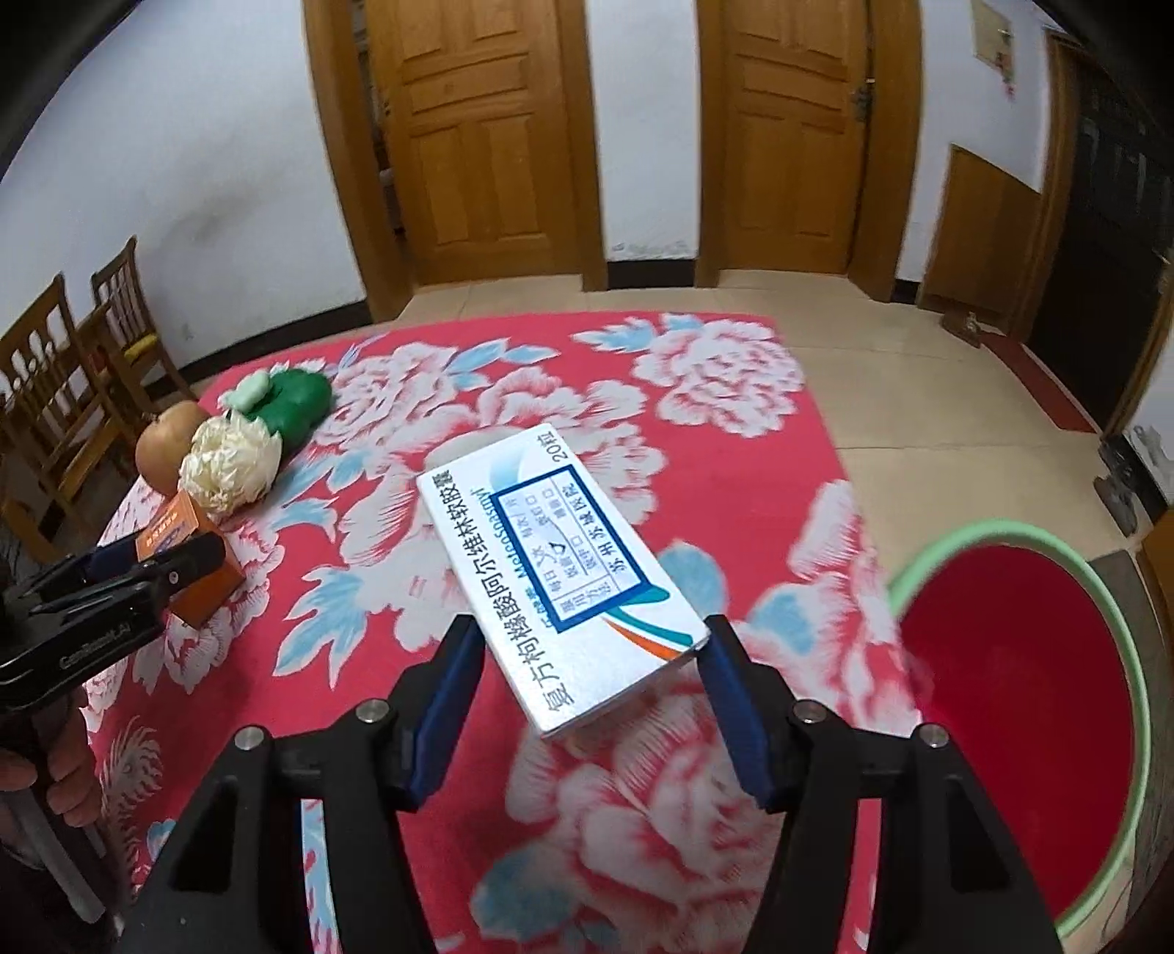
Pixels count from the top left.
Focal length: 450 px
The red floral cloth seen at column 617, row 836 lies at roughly 0.111 meters from the camera.
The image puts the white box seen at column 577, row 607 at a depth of 0.113 meters.
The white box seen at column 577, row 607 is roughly 0.048 meters across.
